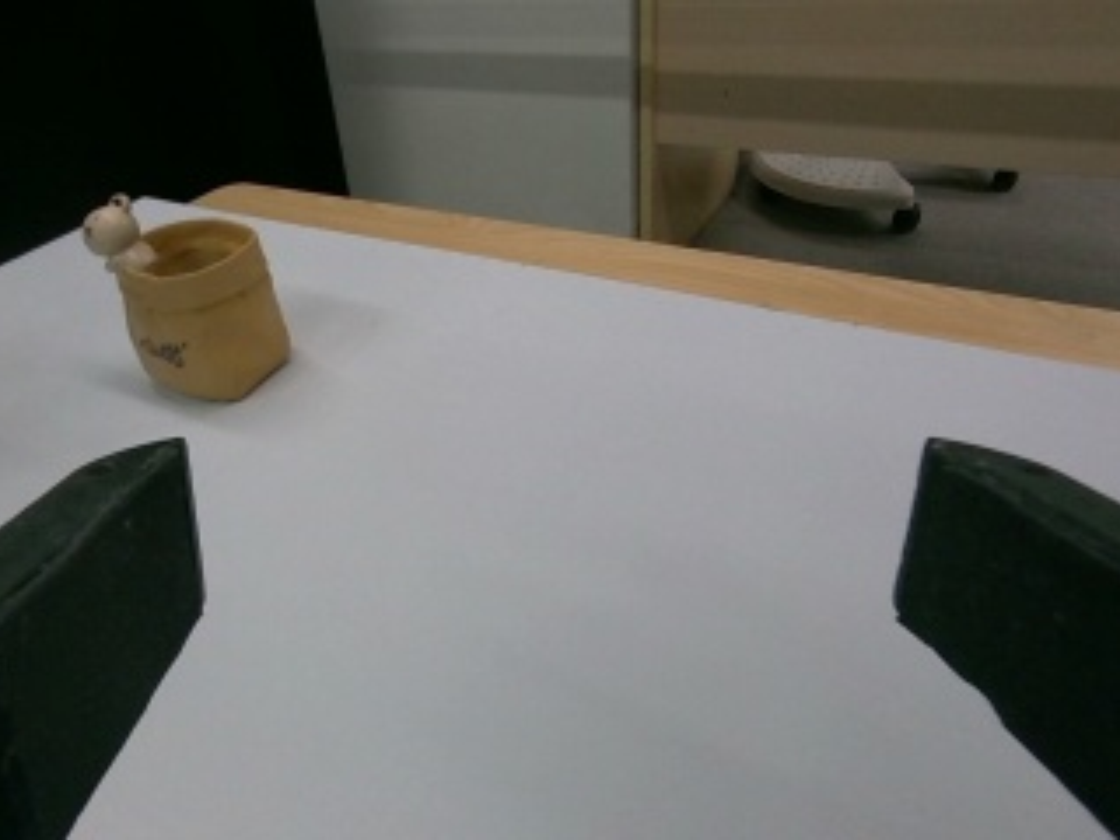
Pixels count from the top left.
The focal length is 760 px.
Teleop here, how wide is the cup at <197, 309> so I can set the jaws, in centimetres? Something like 8 centimetres.
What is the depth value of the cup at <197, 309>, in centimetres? Roughly 37 centimetres from the viewpoint.
